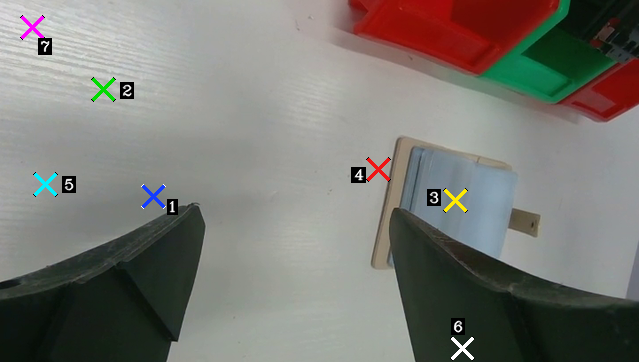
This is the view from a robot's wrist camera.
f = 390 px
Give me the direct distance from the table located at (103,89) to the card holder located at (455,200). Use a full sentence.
The distance from the table located at (103,89) to the card holder located at (455,200) is 10.9 inches.
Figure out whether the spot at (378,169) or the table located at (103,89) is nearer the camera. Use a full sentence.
For the table located at (103,89) versus the spot at (378,169), closer to the camera is the table located at (103,89).
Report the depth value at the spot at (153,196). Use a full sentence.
From the lens, the spot at (153,196) is about 8.0 inches away.
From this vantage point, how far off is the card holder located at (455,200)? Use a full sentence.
The camera sees the card holder located at (455,200) at a depth of 13.1 inches.
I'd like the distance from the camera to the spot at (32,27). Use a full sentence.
Measured from the camera, the spot at (32,27) is 6.3 inches away.
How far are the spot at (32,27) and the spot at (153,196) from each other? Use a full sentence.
The distance separating the spot at (32,27) and the spot at (153,196) is roughly 3.7 inches.
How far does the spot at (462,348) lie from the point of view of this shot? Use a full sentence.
The camera sees the spot at (462,348) at a depth of 3.2 inches.
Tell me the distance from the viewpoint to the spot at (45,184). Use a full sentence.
The distance from the camera to the spot at (45,184) is 6.8 inches.
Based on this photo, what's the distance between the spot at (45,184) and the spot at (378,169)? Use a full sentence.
Going straight from the spot at (45,184) to the spot at (378,169) covers 8.2 inches.
